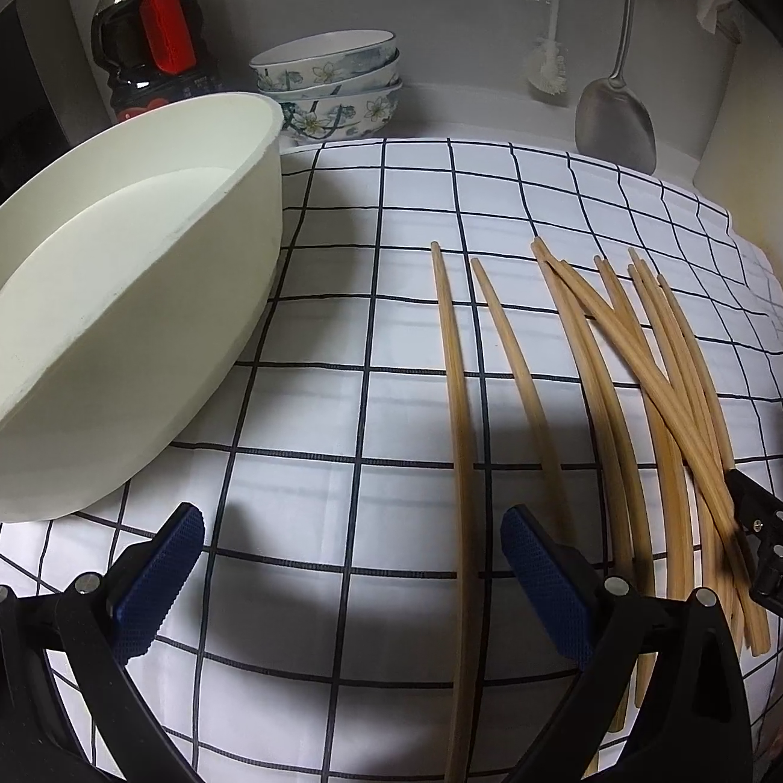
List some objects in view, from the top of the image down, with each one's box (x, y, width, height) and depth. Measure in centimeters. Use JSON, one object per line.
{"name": "floral ceramic bowl", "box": [281, 81, 121, 62], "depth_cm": 21.4}
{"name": "wooden chopstick", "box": [431, 242, 49, 541], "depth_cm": 9.5}
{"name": "wooden chopstick", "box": [472, 258, 104, 287], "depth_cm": 11.3}
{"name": "wooden chopstick", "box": [538, 258, 97, 474], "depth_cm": 15.4}
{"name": "wooden chopstick", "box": [564, 295, 91, 411], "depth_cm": 11.4}

